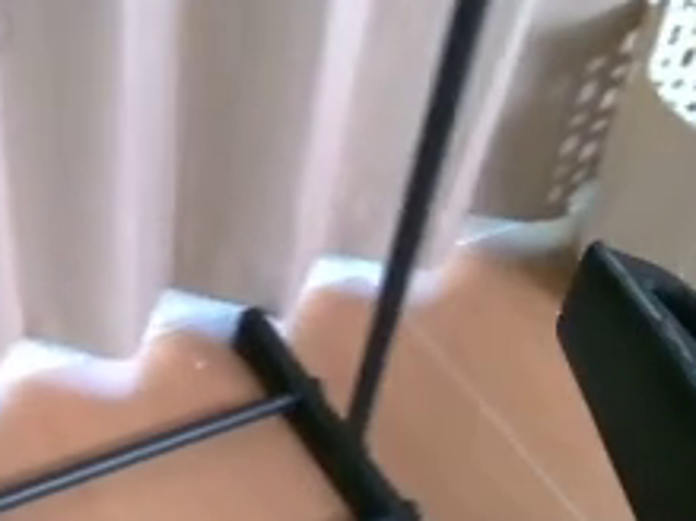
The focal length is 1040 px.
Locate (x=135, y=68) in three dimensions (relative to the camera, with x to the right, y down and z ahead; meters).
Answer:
(-0.178, -0.160, 0.857)

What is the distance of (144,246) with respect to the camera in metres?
1.00

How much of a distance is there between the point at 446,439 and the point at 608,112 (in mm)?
424

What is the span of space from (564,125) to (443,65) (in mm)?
553

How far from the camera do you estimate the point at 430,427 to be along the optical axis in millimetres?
1116

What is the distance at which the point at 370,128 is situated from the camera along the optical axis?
3.758ft

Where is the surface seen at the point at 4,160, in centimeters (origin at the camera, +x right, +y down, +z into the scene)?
(-30.6, -9.1, 89.7)

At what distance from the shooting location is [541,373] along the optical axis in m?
1.21

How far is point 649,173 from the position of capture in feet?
3.74

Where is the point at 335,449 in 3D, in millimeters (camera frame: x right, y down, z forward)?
(-16, 186, 1033)

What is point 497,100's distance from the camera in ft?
3.81

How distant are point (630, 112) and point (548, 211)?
225 mm

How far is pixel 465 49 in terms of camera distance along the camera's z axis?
2.396ft

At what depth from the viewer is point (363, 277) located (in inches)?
50.01

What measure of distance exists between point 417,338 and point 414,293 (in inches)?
2.83

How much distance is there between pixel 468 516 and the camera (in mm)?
1035

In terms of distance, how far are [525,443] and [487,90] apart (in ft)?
1.19
